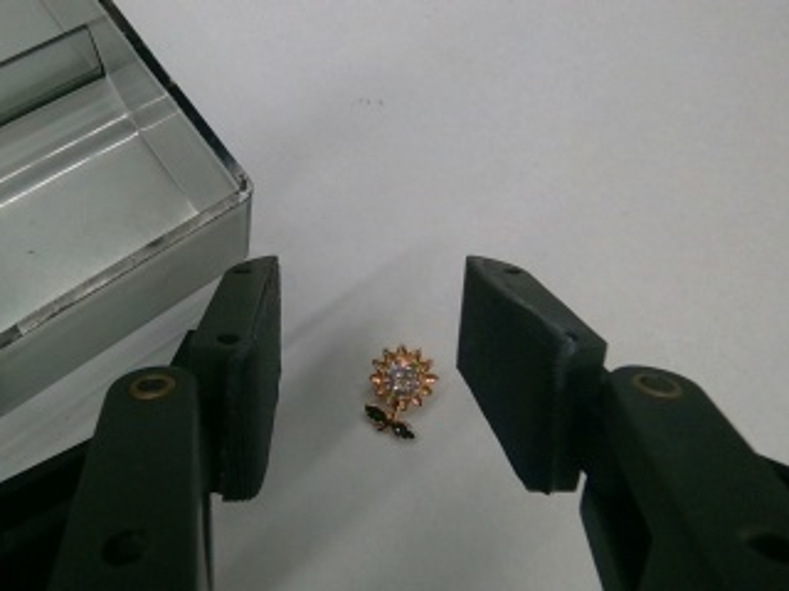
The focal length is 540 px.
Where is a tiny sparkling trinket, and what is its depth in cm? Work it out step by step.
Location: (403, 377)
Opposite edges: (380, 430), (413, 350)
Size in pixels = sqrt((413 - 380)**2 + (430 - 350)**2) = 87 px
Actual size ~ 2.0 cm
Depth = focal length * actual size / size in pixels = 540 * 2.0 / 87 = 12.4 cm
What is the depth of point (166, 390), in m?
0.068
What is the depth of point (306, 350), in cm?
12.8
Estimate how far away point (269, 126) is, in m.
0.144
